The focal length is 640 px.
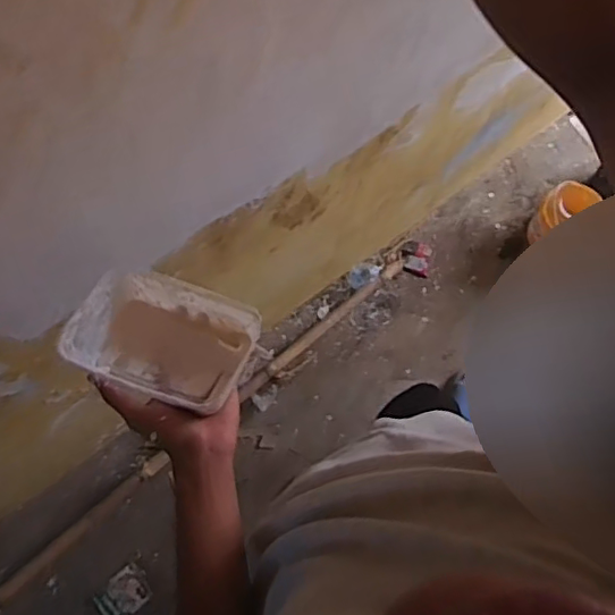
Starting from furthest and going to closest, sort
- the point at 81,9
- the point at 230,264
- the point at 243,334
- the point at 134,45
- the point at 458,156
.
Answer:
1. the point at 458,156
2. the point at 230,264
3. the point at 243,334
4. the point at 134,45
5. the point at 81,9

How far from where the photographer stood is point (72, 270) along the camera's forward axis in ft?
2.53

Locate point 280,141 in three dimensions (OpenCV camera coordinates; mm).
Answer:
(-37, -228, 882)

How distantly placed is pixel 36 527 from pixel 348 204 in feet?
3.35

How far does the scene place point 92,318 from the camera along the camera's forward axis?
2.051 ft

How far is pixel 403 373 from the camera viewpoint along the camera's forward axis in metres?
1.64

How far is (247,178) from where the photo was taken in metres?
0.89

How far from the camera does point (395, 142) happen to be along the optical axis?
3.734 feet

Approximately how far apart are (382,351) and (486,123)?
644mm

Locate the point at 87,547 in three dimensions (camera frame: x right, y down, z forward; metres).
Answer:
(-0.510, 0.557, 1.494)

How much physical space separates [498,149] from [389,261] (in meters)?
0.46

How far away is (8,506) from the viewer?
1440 millimetres

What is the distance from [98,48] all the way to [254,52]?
183 millimetres

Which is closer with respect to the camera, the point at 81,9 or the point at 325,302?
the point at 81,9

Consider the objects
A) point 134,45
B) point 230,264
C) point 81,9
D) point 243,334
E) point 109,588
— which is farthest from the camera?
point 109,588

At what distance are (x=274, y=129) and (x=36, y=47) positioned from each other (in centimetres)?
39.0

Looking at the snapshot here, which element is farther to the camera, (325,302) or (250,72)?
(325,302)

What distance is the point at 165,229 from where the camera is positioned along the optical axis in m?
0.83

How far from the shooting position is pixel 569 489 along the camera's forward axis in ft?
1.34

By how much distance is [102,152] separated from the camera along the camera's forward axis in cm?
63.2

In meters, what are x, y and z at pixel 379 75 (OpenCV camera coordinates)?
(0.105, -0.339, 0.941)

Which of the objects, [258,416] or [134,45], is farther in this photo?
[258,416]

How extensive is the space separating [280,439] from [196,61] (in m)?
1.13
